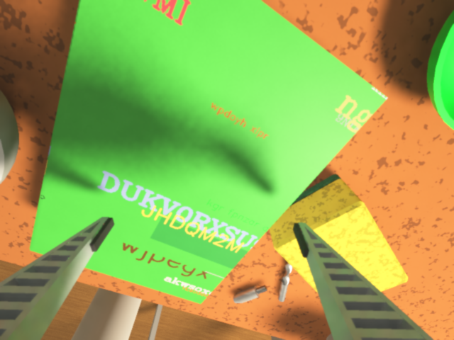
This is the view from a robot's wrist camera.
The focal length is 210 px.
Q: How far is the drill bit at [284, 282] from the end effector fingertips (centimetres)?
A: Close to 14.6 cm.
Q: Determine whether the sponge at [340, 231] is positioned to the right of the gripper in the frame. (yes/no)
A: Yes
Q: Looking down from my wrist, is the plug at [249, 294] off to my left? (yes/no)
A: No
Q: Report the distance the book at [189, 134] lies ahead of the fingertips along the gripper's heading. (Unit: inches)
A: About 0.7 in.
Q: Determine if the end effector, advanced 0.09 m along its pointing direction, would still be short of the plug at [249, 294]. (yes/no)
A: No
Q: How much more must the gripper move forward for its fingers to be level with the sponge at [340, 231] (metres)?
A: It's 0.017 m.
